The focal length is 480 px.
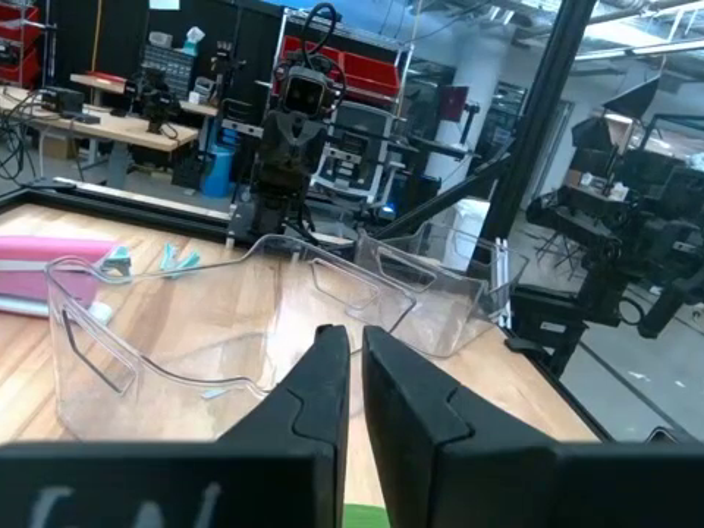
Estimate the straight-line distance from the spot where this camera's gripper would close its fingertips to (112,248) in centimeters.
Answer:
36.9

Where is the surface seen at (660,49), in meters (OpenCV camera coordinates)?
(2.877, -2.012, 4.666)

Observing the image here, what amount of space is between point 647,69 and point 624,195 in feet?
16.156

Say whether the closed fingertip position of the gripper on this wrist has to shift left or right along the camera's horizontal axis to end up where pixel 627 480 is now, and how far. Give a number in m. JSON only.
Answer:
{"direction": "right", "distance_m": 0.020}

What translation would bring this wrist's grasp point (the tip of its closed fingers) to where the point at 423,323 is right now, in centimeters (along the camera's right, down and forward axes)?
(8.0, 4.9, 45.4)

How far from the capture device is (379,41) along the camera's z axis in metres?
4.367

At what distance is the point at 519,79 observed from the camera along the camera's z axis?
14.183ft

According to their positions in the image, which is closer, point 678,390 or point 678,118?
point 678,390

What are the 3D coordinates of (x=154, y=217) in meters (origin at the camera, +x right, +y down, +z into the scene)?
(-0.306, -0.072, 0.714)

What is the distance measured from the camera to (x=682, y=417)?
2612 mm

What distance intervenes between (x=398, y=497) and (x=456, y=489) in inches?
1.05

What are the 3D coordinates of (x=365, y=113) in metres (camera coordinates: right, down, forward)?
(0.099, -1.161, 3.697)

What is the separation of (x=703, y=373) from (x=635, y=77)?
117.31 inches

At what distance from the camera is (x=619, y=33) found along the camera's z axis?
15.580 feet

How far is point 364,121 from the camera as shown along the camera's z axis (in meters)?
3.717

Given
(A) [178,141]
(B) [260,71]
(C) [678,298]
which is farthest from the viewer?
(B) [260,71]

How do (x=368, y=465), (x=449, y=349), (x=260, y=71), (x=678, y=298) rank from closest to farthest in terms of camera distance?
(x=368, y=465) < (x=449, y=349) < (x=678, y=298) < (x=260, y=71)

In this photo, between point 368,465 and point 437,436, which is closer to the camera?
point 437,436

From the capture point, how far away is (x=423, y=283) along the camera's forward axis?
0.547 metres

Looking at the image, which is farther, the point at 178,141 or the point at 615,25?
the point at 615,25

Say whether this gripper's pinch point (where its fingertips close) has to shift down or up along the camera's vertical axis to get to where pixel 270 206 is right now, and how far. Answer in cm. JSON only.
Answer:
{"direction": "up", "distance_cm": 11.0}

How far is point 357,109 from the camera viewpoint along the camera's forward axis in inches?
145.17

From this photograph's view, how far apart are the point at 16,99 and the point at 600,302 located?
2266mm

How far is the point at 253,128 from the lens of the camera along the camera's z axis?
1.827ft

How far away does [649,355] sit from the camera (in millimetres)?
3433

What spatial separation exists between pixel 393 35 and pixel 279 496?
4835 millimetres

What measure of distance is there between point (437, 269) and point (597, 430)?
233 millimetres
